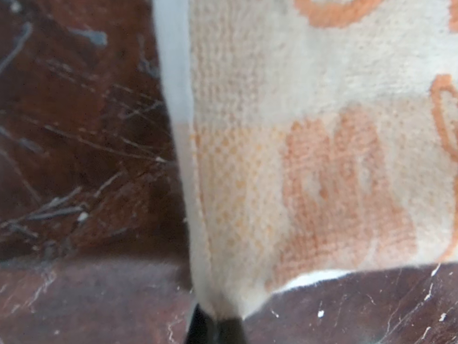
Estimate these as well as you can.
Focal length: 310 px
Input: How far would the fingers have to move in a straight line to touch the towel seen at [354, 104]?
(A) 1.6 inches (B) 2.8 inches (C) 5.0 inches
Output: (B)
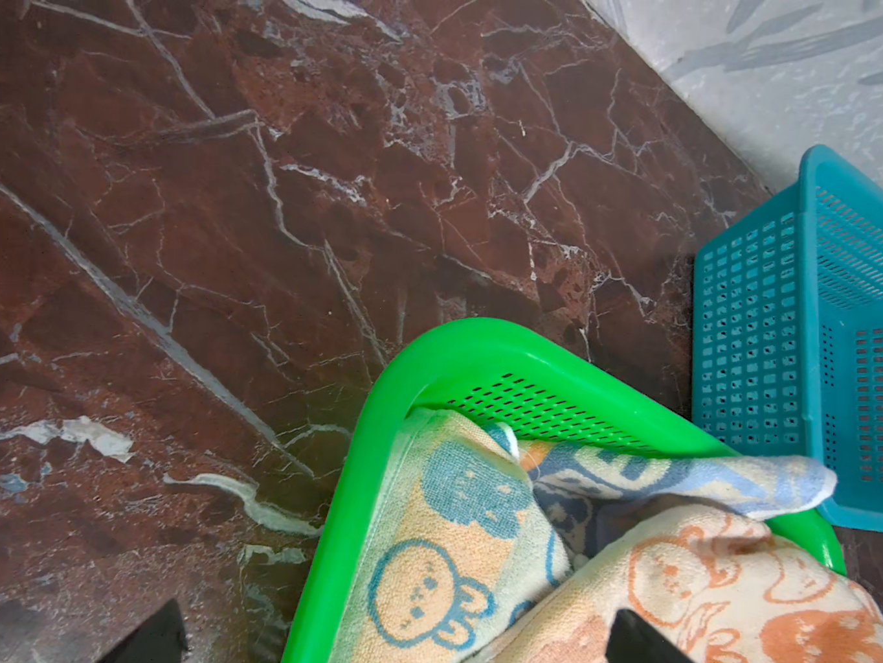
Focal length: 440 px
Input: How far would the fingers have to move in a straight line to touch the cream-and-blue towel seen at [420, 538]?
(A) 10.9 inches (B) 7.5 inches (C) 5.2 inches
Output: (C)
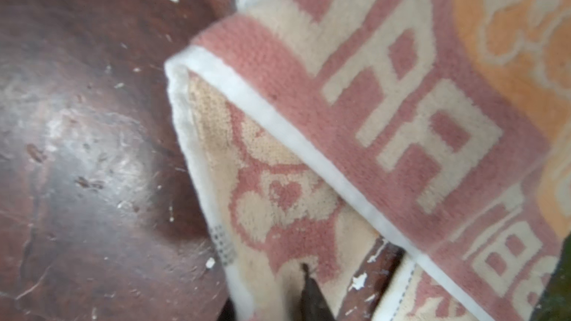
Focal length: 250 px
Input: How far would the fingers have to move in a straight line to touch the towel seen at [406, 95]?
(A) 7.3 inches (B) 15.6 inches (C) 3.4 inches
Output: (C)
